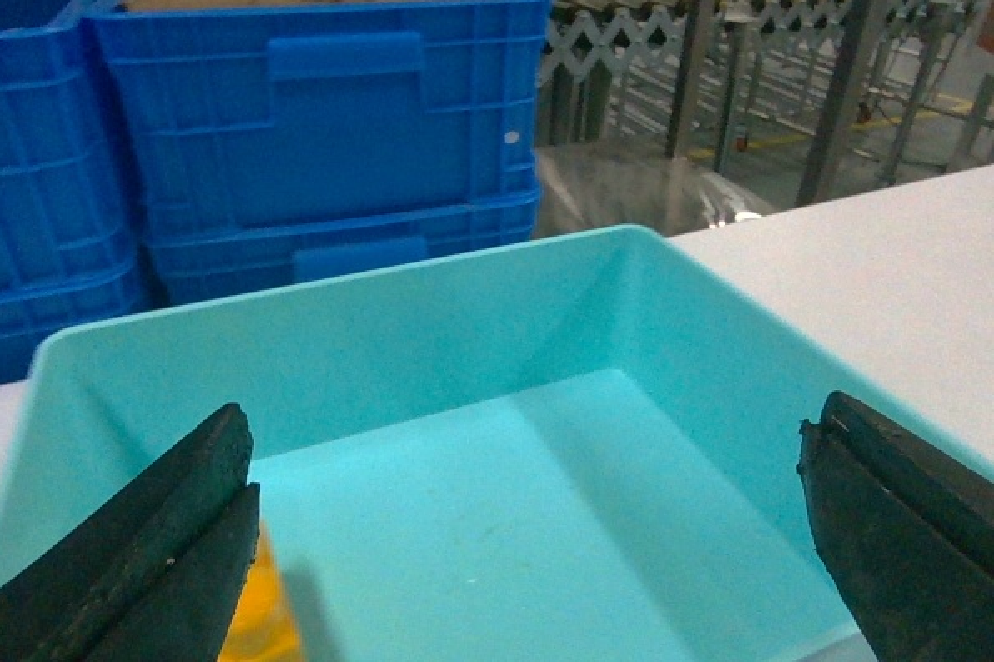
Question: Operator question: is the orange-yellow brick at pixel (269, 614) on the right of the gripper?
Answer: Nope

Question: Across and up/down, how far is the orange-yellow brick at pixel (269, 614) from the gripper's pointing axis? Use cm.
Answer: It's 7.8 centimeters left and 14.4 centimeters down.

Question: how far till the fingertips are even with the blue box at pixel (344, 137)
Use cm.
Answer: 40.7 centimeters forward.

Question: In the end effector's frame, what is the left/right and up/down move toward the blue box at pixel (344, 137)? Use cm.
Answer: It's 10.2 centimeters left and 9.4 centimeters down in the gripper's frame.

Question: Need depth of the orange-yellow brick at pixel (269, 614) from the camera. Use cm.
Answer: About 22.8 centimeters.

